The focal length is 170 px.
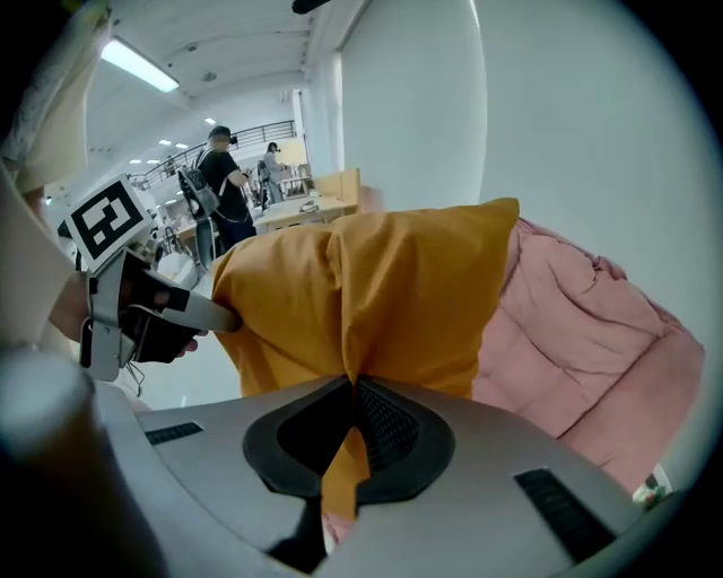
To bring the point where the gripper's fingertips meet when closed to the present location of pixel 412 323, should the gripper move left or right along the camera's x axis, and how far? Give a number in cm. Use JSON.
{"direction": "right", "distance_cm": 4.6}

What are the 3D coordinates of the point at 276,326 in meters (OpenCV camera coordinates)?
(-0.066, 0.032, 0.131)

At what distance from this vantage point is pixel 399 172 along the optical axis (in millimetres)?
1057

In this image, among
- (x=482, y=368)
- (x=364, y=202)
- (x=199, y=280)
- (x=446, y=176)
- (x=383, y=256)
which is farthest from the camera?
(x=199, y=280)

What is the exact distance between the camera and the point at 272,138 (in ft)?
12.995

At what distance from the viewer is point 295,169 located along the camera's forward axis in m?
3.641

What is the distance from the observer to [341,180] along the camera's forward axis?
1.536 meters

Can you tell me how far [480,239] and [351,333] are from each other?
0.113 metres

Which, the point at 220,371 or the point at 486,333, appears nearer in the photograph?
the point at 486,333

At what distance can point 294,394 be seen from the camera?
0.079m

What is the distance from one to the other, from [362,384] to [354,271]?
0.070m

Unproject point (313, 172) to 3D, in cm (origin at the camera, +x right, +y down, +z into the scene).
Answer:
(-93.0, -254.2, 324.2)

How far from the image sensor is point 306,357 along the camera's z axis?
0.126m

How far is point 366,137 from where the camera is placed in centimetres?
125.3

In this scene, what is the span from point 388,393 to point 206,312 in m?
0.162

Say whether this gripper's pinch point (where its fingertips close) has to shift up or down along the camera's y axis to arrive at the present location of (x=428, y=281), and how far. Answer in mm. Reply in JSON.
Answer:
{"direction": "up", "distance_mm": 58}

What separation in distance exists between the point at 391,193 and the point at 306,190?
8.429ft

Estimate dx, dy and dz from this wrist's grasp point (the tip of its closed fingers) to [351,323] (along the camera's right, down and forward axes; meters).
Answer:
(0.004, -0.031, -0.003)

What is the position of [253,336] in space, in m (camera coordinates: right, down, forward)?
(-0.097, 0.046, 0.145)

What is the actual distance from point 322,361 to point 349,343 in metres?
0.034

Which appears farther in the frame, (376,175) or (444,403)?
(376,175)

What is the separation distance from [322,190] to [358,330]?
2.715m

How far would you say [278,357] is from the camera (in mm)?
137

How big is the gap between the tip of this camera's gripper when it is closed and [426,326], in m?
0.062

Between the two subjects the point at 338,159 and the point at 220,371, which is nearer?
the point at 220,371

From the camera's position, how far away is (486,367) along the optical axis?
333 millimetres

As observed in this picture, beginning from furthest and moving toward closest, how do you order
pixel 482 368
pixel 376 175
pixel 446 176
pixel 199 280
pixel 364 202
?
1. pixel 199 280
2. pixel 364 202
3. pixel 376 175
4. pixel 446 176
5. pixel 482 368
